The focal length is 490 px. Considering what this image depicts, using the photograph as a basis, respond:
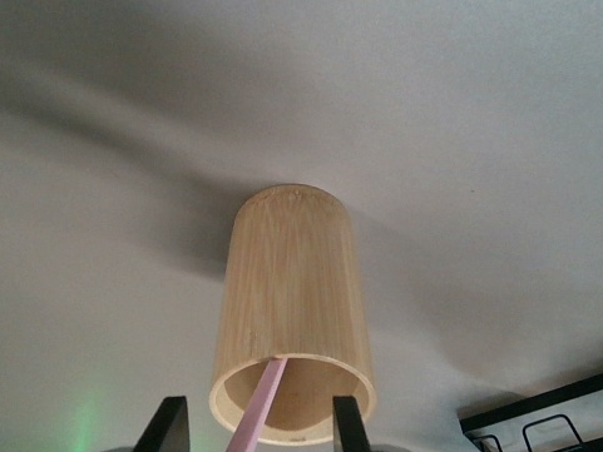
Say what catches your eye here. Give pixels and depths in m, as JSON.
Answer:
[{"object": "tan wooden cylinder", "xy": [292, 314], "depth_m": 0.224}, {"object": "pale-pink chopstick", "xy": [247, 441], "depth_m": 0.160}]

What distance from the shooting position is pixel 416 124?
0.889 feet

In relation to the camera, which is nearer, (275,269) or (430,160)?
(275,269)

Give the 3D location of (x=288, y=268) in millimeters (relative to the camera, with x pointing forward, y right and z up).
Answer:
(248, -7, -22)

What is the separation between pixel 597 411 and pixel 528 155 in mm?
316

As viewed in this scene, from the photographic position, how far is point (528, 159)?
286 mm

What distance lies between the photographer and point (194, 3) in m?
0.23

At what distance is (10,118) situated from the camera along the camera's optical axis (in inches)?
10.41

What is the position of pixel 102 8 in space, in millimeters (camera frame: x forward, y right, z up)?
(229, -94, 103)

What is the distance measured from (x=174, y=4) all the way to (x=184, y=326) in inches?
9.57

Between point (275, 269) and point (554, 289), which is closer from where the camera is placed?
point (275, 269)

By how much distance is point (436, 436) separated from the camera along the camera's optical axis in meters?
0.51

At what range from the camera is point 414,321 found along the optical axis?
0.38 meters

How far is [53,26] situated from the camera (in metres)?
0.23

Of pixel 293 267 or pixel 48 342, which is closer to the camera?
pixel 293 267

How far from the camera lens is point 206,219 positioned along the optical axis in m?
0.31

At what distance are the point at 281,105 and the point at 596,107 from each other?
170 mm

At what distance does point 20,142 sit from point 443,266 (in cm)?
28.0
